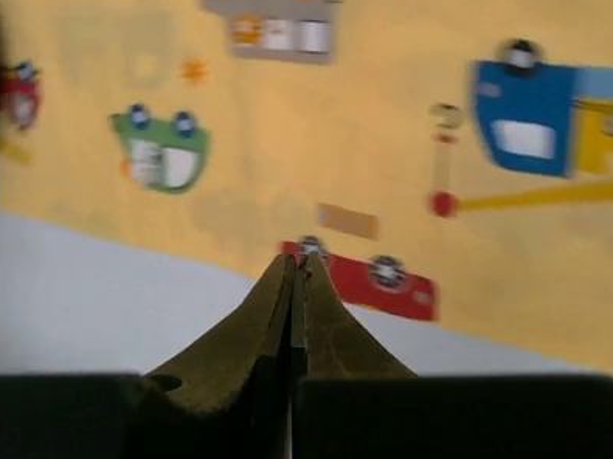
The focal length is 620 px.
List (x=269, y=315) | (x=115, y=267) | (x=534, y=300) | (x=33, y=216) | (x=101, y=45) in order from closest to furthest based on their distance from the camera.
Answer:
(x=269, y=315) → (x=534, y=300) → (x=101, y=45) → (x=115, y=267) → (x=33, y=216)

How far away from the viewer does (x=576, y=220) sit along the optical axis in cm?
28.2

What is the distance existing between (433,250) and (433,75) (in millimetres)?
91

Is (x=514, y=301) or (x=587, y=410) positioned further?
(x=514, y=301)

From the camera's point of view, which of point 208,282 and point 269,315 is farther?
point 208,282

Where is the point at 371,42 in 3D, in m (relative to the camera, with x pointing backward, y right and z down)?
(-0.313, 0.034, -0.098)

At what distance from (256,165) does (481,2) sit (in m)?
0.162

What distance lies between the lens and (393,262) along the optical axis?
0.340 m

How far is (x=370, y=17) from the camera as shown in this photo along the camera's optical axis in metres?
0.310

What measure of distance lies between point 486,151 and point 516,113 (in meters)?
0.023

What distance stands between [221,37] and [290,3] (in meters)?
0.054

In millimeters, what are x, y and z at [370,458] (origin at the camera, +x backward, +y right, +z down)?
(-32, 3, 11)

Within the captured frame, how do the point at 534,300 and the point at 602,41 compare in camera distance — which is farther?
the point at 534,300

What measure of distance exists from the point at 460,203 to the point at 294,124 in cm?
10.6

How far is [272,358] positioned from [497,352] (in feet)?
0.850

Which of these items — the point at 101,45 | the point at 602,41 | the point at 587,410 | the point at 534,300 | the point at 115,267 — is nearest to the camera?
the point at 587,410

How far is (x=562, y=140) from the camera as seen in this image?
0.904 feet

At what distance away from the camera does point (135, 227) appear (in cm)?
44.8

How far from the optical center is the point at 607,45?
0.256 meters

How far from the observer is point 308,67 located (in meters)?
0.337

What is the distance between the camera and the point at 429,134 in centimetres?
30.9

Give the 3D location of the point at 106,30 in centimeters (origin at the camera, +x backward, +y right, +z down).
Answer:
(-41.5, -13.8, -13.7)

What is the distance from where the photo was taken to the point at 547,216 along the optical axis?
0.288 m
